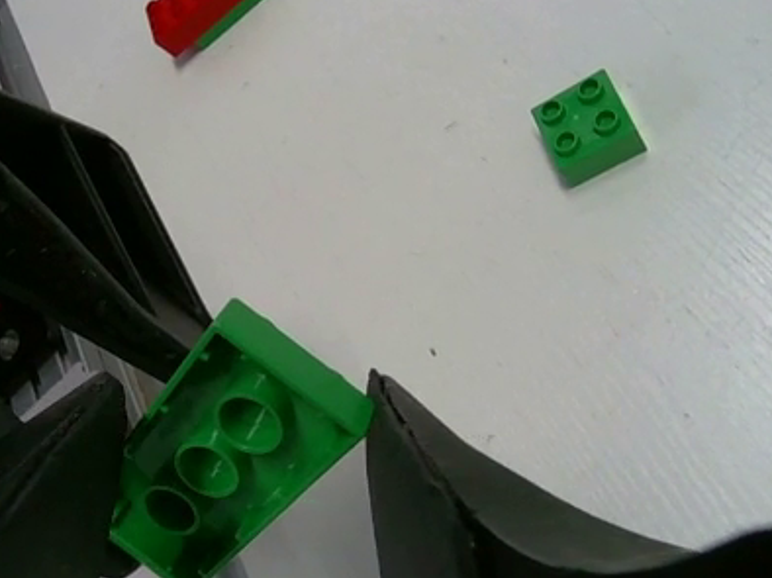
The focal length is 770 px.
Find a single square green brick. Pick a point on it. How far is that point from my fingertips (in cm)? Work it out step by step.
Where the fingertips would meet: pixel (244, 392), depth ≈ 14.9 cm
Single square green brick: pixel (586, 126), depth ≈ 29.8 cm
Ahead = object depth - fingertip depth = 29.8 - 14.9 = 14.9 cm
Right of the fingertips ≈ 12.7 cm
Down from the fingertips ≈ -8.7 cm
Total distance = √(ahead² + right² + down²) = √(14.9² + 12.7² + (-8.7)²) = 21.4 cm
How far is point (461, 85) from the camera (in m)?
0.361
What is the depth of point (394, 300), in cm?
35.3
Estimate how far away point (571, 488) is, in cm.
28.6
